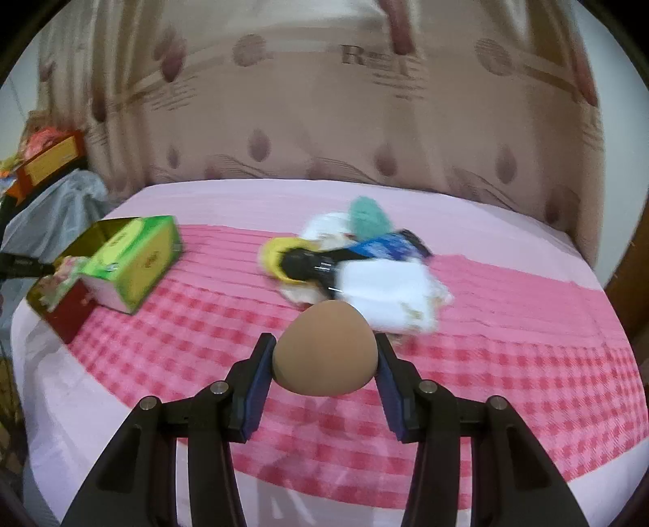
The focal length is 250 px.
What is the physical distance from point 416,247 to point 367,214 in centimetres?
6.8

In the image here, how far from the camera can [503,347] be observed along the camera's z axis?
189mm

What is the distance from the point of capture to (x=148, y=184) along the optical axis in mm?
610

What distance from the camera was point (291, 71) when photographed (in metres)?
0.35

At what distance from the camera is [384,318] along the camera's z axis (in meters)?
0.17

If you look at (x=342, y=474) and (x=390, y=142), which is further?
(x=390, y=142)

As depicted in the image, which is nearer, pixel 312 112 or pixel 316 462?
pixel 316 462

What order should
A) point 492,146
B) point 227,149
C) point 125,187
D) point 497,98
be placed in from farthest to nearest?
point 125,187 → point 227,149 → point 492,146 → point 497,98

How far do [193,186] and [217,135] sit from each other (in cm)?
14.3

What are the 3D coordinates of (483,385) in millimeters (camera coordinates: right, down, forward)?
(135, 94, 163)

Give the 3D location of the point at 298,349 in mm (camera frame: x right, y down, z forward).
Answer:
(-9, 28, 91)

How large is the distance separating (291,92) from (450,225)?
380mm

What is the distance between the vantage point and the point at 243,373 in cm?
7.8

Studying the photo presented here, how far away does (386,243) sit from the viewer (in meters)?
0.26

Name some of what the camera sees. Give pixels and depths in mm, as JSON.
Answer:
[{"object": "green box", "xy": [133, 260], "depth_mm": 224}, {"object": "curtain", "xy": [324, 122], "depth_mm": 410}]

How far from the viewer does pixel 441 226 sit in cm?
35.5

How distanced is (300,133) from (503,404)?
1.659 feet

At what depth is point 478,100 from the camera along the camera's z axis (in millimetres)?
302
